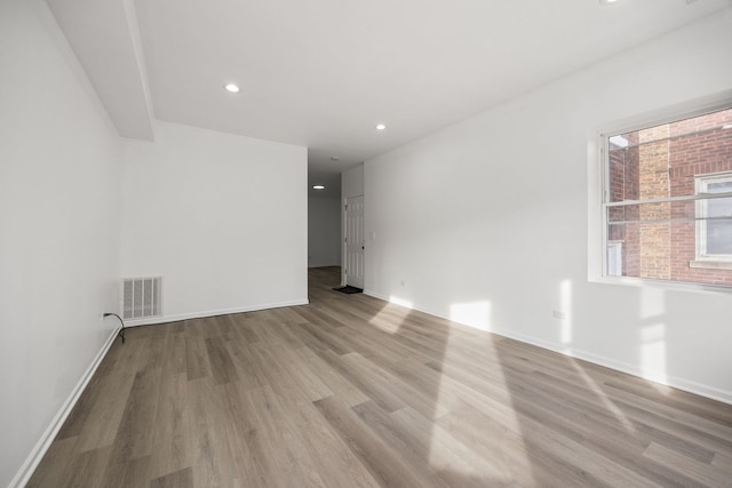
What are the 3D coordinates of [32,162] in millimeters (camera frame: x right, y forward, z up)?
(-1838, 1574, 448)

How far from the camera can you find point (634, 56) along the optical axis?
2451 mm

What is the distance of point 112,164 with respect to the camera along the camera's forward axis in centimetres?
330

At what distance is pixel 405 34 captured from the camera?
2277 millimetres

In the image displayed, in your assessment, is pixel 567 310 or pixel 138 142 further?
pixel 138 142

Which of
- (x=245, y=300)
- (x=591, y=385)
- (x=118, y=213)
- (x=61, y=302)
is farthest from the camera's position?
(x=245, y=300)

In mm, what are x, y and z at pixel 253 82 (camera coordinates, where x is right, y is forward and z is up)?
(-1176, 2980, 1683)

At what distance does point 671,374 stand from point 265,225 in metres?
5.02

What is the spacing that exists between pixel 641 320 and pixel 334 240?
9.31m

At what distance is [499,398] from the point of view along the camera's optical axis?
215 centimetres

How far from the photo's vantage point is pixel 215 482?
4.57 ft

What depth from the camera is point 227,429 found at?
180 centimetres

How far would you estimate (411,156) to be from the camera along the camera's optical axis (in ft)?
15.9

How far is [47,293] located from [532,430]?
123 inches

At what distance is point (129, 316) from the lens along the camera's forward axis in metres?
3.81

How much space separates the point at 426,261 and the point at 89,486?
4.02 m

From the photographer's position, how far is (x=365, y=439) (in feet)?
5.55

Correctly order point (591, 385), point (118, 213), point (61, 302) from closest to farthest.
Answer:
point (61, 302) → point (591, 385) → point (118, 213)

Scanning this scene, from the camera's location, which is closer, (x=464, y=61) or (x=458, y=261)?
(x=464, y=61)

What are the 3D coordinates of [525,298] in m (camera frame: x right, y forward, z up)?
(1.80, 3.22, -0.62)

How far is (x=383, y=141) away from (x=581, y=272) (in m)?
3.36

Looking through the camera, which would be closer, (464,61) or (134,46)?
(134,46)

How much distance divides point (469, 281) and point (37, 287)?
3.97 m
